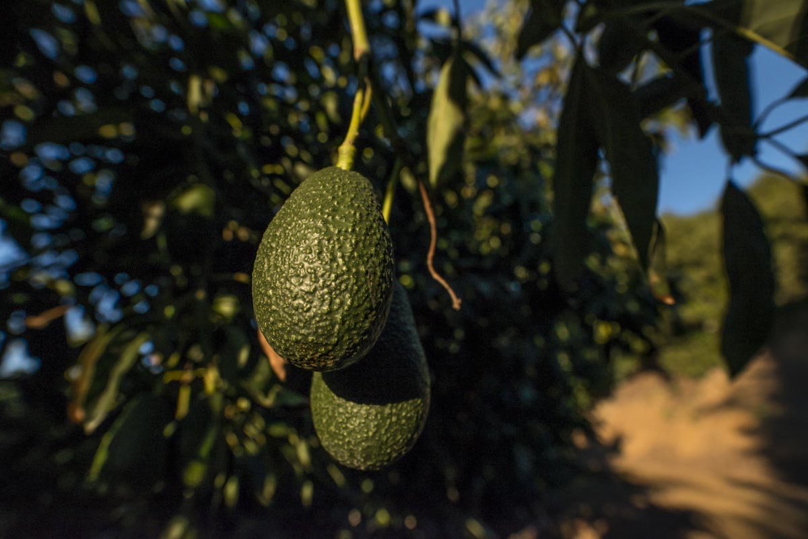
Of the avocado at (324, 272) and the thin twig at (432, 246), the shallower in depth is the avocado.
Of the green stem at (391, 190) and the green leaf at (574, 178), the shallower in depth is the green stem.
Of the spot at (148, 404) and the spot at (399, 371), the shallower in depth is the spot at (399, 371).
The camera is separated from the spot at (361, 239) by 24.7 centimeters.
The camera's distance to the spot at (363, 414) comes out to 28.0 centimeters.
